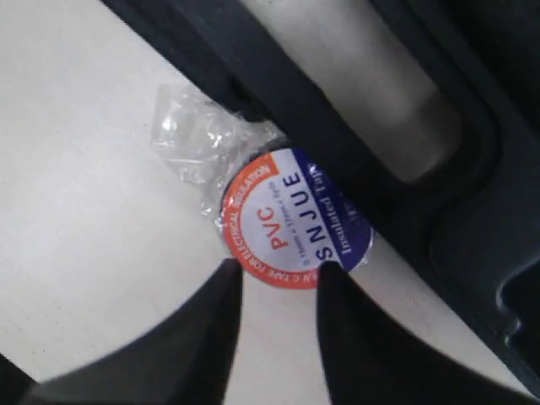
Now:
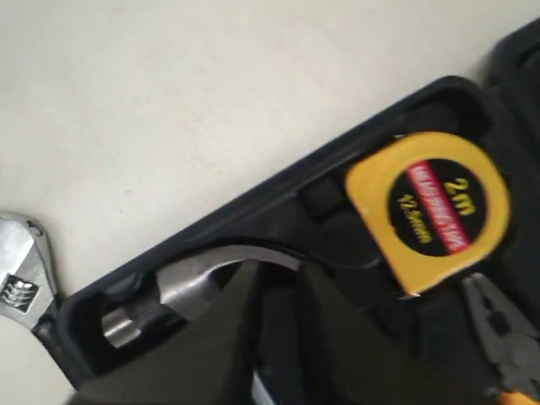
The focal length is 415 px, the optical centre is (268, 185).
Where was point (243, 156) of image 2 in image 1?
out of view
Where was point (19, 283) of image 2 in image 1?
out of view
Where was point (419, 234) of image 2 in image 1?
out of view
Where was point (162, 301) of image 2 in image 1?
out of view
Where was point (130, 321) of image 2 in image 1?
out of view
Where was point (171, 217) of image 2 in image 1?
out of view
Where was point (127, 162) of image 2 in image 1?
out of view
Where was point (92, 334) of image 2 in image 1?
out of view
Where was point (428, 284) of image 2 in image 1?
out of view
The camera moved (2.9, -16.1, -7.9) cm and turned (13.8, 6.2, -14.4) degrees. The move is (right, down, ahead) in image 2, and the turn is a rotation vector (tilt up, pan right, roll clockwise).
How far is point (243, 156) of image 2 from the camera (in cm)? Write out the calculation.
In image 1: out of view, so can't triangulate
Estimated depth: about 21.1 cm
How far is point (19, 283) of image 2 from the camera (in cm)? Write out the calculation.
In image 1: out of view, so can't triangulate
Estimated depth: about 21.2 cm
